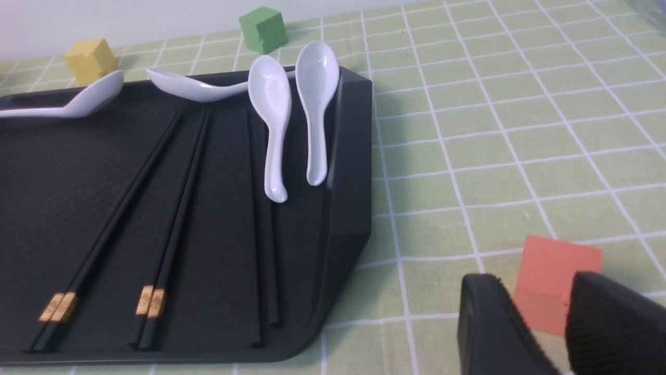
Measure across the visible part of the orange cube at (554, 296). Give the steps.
True span ≈ 4.9 cm
Edges: (547, 332), (565, 242)
Span in pixels = √((565 - 547)² + (332 - 242)²) = 92 px
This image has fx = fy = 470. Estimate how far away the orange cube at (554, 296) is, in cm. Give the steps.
Distance from the camera = focal length × true span / span in pixels = 470 × 4.9 / 92 = 25.0 cm
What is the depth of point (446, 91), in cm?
44.0
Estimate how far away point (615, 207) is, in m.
0.31
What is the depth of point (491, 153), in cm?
36.9
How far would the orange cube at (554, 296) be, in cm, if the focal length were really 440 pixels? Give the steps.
Distance from the camera = focal length × true span / span in pixels = 440 × 4.9 / 92 = 23.4 cm
